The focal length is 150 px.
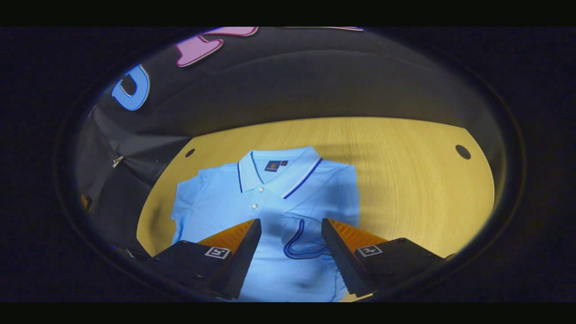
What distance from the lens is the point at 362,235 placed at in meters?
0.098

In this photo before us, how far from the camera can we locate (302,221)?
20.3cm

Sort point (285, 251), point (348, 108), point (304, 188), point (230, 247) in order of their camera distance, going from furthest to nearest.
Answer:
point (348, 108)
point (304, 188)
point (285, 251)
point (230, 247)

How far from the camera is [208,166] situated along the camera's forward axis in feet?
1.279

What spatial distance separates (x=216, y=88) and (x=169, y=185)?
42.6 cm

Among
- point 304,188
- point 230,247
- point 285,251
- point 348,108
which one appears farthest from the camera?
point 348,108

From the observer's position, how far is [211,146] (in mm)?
461

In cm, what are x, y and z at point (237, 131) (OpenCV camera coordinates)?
(-18.0, -13.9, 47.3)

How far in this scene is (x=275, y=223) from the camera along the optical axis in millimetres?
216

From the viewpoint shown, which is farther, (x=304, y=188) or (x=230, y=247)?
(x=304, y=188)

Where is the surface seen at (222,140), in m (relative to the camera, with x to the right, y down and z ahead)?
(-0.235, -0.103, 0.465)

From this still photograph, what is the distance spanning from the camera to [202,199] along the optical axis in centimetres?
28.8

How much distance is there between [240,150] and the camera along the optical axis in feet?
1.284

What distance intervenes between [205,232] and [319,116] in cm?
45.1

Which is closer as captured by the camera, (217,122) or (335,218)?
(335,218)

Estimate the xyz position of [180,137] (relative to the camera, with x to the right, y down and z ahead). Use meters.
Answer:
(-0.536, -0.158, 0.551)

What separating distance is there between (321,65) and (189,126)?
0.535 metres

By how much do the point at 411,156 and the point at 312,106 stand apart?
29.3 cm

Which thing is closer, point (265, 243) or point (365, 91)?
point (265, 243)

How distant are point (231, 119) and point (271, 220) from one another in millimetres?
385

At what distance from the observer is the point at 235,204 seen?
258mm

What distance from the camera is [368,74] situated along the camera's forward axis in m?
0.222

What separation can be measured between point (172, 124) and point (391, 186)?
0.736 m
